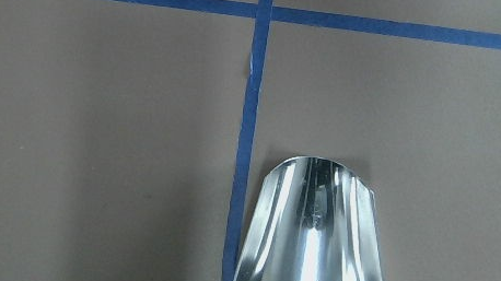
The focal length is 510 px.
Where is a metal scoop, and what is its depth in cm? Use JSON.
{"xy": [309, 269], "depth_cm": 32.0}
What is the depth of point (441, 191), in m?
0.340
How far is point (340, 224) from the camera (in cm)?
32.7
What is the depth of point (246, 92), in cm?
34.9
